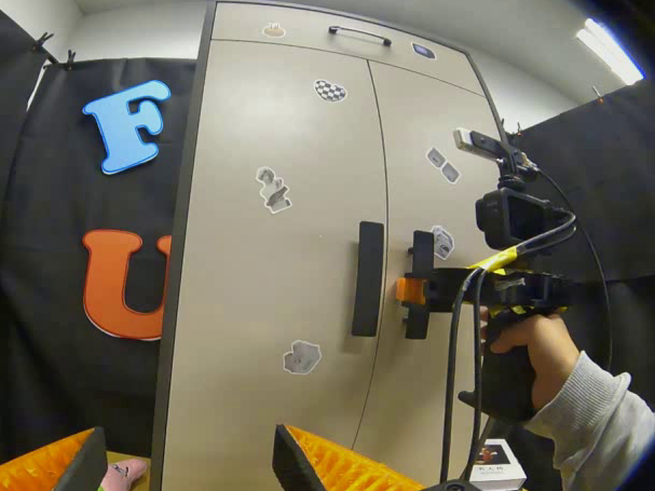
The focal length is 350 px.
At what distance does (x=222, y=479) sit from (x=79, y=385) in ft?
1.720

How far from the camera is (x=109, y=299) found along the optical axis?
0.644 meters

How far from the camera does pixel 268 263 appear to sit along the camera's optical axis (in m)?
0.372

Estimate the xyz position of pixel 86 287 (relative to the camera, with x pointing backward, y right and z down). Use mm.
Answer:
(-629, -533, 100)

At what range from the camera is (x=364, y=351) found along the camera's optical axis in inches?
15.42

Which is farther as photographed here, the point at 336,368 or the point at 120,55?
the point at 120,55

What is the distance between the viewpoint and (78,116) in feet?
2.304

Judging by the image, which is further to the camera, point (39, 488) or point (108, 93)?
point (108, 93)

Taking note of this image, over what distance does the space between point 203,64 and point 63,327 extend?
693 mm

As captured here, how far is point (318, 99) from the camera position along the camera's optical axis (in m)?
0.429

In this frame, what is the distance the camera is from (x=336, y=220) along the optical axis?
1.327ft

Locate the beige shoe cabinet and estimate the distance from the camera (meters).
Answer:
(271, 246), 0.377 meters

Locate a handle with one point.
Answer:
[359,33]

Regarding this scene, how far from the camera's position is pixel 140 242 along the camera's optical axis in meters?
0.693

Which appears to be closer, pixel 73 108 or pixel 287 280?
pixel 287 280

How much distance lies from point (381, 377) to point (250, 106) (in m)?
0.409

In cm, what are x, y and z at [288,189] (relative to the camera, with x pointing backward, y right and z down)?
(-39.4, -4.2, -7.3)

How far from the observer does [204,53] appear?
39.8 cm

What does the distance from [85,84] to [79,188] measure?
1.321 ft

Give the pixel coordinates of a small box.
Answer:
(495, 467)
